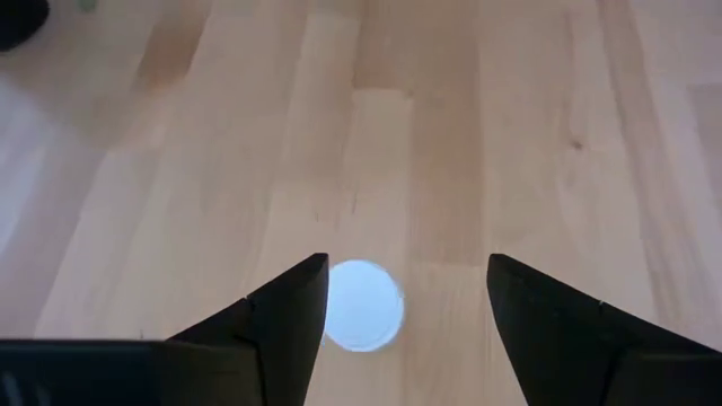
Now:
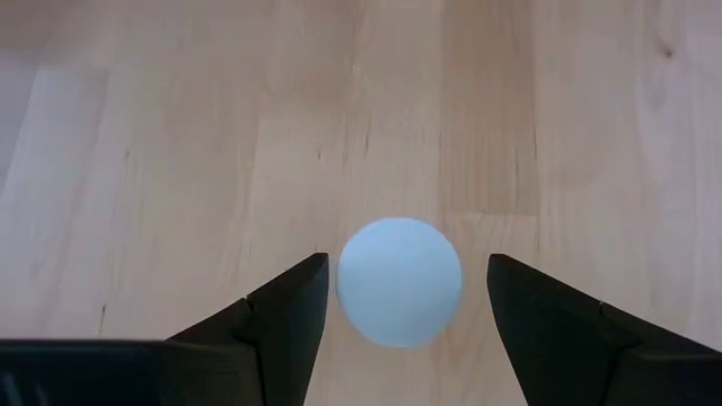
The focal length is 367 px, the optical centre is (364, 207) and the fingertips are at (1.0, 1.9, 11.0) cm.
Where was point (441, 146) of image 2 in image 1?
[410, 211]
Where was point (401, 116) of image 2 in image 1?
[379, 188]
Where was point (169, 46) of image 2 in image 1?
[208, 131]
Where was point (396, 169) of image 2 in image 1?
[375, 228]
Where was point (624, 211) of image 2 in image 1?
[549, 266]
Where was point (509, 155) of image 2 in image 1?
[461, 220]
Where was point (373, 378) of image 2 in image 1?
[353, 392]
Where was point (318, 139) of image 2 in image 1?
[316, 204]
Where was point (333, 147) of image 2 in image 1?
[327, 211]
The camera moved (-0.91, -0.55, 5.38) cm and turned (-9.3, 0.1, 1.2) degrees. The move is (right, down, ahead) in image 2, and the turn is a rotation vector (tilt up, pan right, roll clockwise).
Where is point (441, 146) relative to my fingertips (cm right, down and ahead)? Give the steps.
Match in image 1: (410, 211)
Lens distortion: small
With the camera's turn undone = (410, 211) rotated by (9.3, -0.1, -1.2) degrees = (409, 150)
Shift in x = 409 − 441 = -32 px
Pixels from centre = 409 − 364 = 45 px
Depth = (focal length × move right − pixels from centre × move ahead) ÷ shift = (367 × (-0.91) − 45 × 5.38) ÷ (-32) = (-333.97 − 242.1) ÷ (-32) = -576.07 ÷ (-32) = 18.0 cm
Right of the camera = (x − centre x) × depth ÷ focal length = (441 − 364) × 18.0 ÷ 367 = 3.8 cm
Down from the camera = (y − centre y) × depth ÷ focal length = (146 − 207) × 18.0 ÷ 367 = -3.0 cm
From the fingertips = (right, down, depth) − fingertips = (3.8, -3.0, 18.0) − (1.0, 1.9, 11.0) = (2.8, -4.9, 7.0) cm
Is that point where the fingertips would close? no
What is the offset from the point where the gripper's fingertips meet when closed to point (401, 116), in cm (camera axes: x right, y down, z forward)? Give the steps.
Match in image 1: (379, 188)
Lens distortion: small
With the camera's turn undone = (379, 188) rotated by (9.3, -0.1, -1.2) degrees = (378, 127)
Shift in x = 378 − 401 = -23 px
Pixels from centre = 378 − 364 = 14 px
Depth = (focal length × move right − pixels from centre × move ahead) ÷ shift = (367 × (-0.91) − 14 × 5.38) ÷ (-23) = (-333.97 − 75.32) ÷ (-23) = -409.29 ÷ (-23) = 17.8 cm
Right of the camera = (x − centre x) × depth ÷ focal length = (401 − 364) × 17.8 ÷ 367 = 1.8 cm
Down from the camera = (y − centre y) × depth ÷ focal length = (116 − 207) × 17.8 ÷ 367 = -4.4 cm
From the fingertips = (right, down, depth) − fingertips = (1.8, -4.4, 17.8) − (1.0, 1.9, 11.0) = (0.8, -6.3, 6.8) cm
Is that point where the fingertips would close? no
